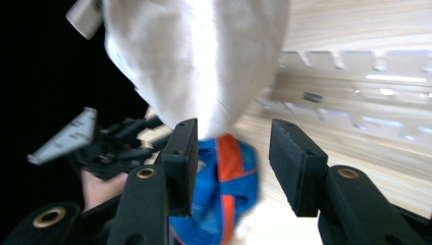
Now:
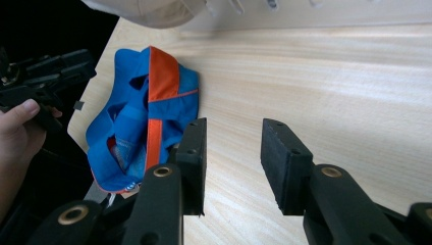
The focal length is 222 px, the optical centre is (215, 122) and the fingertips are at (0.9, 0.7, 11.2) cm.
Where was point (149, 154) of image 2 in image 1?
[225, 221]
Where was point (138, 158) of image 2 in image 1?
[207, 216]
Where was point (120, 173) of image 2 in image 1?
[193, 227]
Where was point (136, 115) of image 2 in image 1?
[206, 186]
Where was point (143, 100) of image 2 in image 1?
[212, 174]
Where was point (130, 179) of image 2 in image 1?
[203, 233]
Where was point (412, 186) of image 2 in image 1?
out of view
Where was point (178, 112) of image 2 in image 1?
[245, 188]
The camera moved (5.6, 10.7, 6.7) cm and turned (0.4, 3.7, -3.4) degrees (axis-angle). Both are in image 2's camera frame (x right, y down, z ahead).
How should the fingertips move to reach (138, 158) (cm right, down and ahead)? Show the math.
Match in image 1: (207, 216)
Lens distortion: small
With the camera's turn undone = (207, 216) rotated by (-0.4, -3.7, 3.4) degrees = (187, 217)
Parallax in y = 217 − 158 = 59 px
Pixels from centre = 217 − 122 = 95 px
Depth = (focal length × move down − pixels from centre × move ahead) ÷ parallax = (222 × 10.7 − 95 × 6.7) ÷ 59 = (2375.4 − 636.5) ÷ 59 = 1738.9 ÷ 59 = 29.5 cm
Right of the camera = (x − centre x) × depth ÷ focal length = (138 − 215) × 29.5 ÷ 222 = -10.2 cm
Down from the camera = (y − centre y) × depth ÷ focal length = (158 − 122) × 29.5 ÷ 222 = 4.8 cm
Offset = (right, down, depth) − fingertips = (-10.2, 4.8, 29.5) − (0.9, 0.7, 11.2) = (-11.1, 4.1, 18.3) cm
Between the fingers? no
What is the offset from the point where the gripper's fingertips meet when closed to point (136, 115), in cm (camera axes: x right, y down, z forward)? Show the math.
Match in image 1: (206, 186)
Lens distortion: small
With the camera's turn undone = (206, 186) rotated by (-0.4, -3.7, 3.4) degrees = (188, 187)
Parallax in y = 187 − 115 = 72 px
Pixels from centre = 187 − 122 = 65 px
Depth = (focal length × move down − pixels from centre × move ahead) ÷ parallax = (222 × 10.7 − 65 × 6.7) ÷ 72 = (2375.4 − 435.5) ÷ 72 = 1939.9 ÷ 72 = 26.9 cm
Right of the camera = (x − centre x) × depth ÷ focal length = (136 − 215) × 26.9 ÷ 222 = -9.6 cm
Down from the camera = (y − centre y) × depth ÷ focal length = (115 − 122) × 26.9 ÷ 222 = -0.8 cm
Offset = (right, down, depth) − fingertips = (-9.6, -0.8, 26.9) − (0.9, 0.7, 11.2) = (-10.5, -1.5, 15.7) cm
Between the fingers? no
